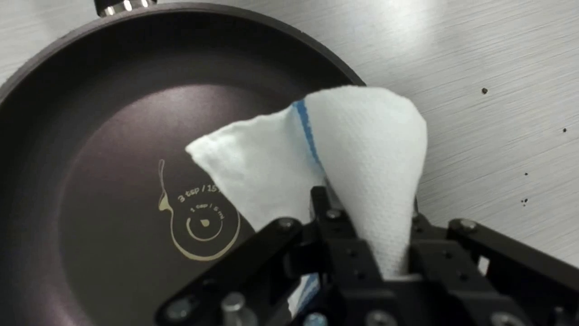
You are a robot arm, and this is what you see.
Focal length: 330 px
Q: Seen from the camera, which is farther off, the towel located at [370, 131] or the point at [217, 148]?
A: That's the point at [217, 148].
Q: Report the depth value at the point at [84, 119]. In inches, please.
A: It's about 10.7 in away.
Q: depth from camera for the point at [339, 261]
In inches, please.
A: Roughly 3.7 in from the viewpoint.
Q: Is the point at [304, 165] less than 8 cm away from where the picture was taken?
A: no
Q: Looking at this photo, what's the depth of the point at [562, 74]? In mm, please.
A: Roughly 333 mm.
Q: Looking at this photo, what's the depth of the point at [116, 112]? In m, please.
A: 0.277 m or so.
